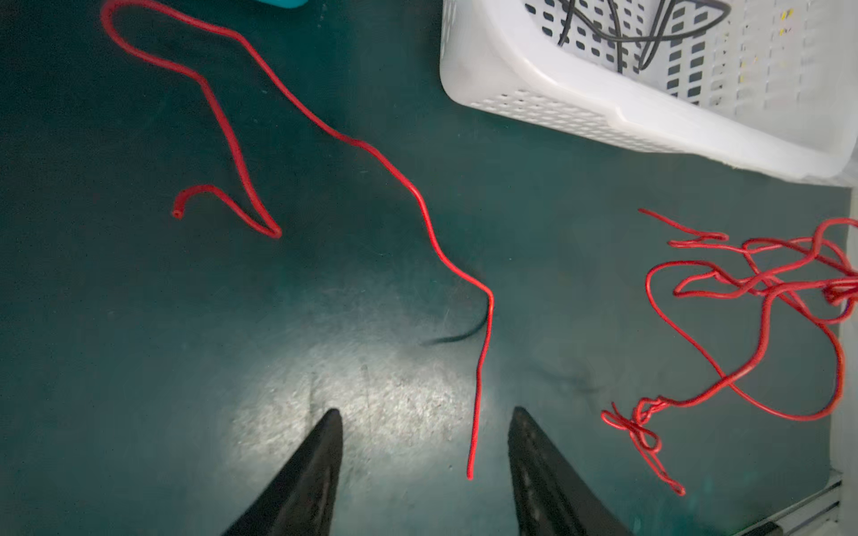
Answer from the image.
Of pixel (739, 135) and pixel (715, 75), pixel (715, 75) is lower.
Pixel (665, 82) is 16 millimeters above the table.
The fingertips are 94 millimeters off the table.
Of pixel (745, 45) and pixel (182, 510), pixel (745, 45) is higher.
